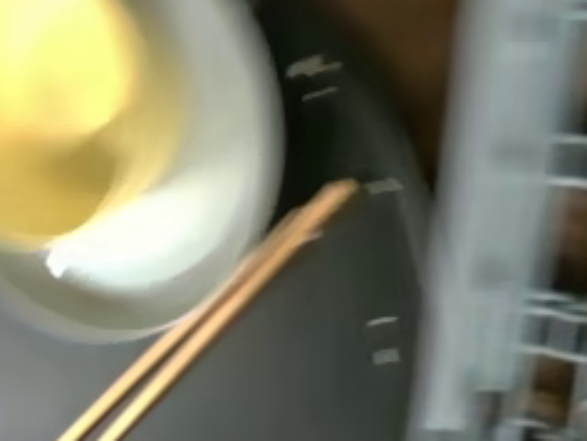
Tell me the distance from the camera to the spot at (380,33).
~0.332 meters
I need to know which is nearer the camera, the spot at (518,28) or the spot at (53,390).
the spot at (518,28)
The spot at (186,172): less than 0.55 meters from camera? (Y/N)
Y
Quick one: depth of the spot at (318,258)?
~0.356 meters
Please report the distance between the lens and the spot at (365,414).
~0.357 meters
